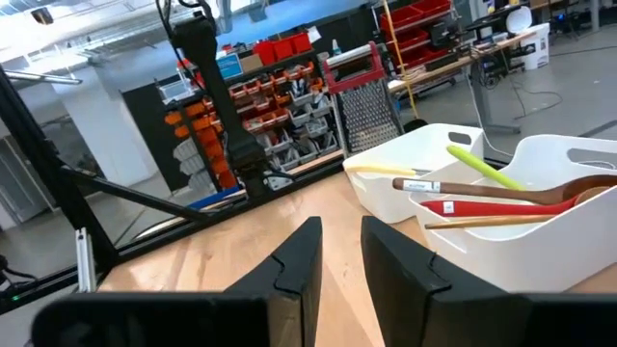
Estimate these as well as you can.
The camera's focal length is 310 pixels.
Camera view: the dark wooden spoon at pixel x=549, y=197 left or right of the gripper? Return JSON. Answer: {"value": "right"}
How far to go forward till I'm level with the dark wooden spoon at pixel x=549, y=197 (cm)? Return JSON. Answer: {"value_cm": 19}
